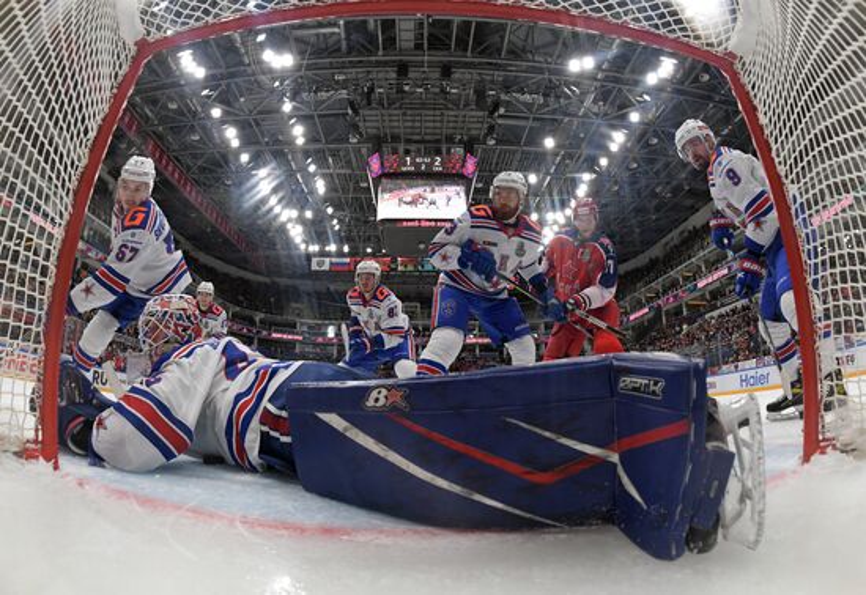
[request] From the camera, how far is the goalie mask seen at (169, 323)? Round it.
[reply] 2.6 m.
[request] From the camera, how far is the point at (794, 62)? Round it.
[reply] 2.4 m.
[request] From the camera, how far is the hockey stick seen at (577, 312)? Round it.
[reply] 4.3 m.
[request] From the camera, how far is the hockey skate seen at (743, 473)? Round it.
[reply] 1.6 m.
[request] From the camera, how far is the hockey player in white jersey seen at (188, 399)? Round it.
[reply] 2.3 m.
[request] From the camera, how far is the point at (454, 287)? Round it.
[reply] 4.1 m.
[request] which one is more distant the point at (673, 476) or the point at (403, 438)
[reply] The point at (403, 438).
